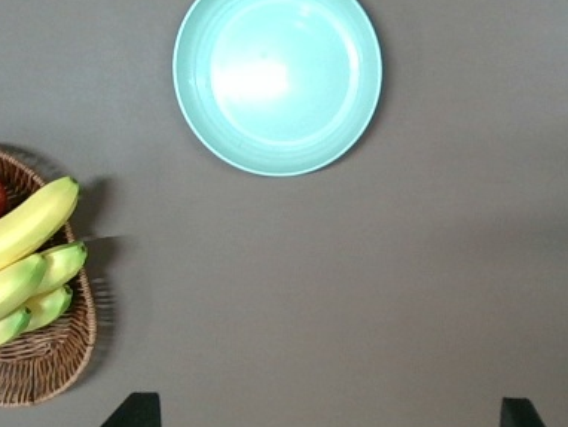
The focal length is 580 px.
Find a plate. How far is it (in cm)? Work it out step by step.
Pixel: (278, 61)
Edge pixels: (173, 68), (381, 68)
Size in the image = 381 - 173 = 208 px
Physical size: about 19.9 cm
Depth = focal length * physical size / size in the image = 580 * 19.9 / 208 = 55.5 cm
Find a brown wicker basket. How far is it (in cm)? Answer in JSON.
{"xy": [27, 371], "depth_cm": 62.0}
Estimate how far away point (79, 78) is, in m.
0.57
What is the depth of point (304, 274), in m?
0.61
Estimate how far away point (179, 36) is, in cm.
54.1
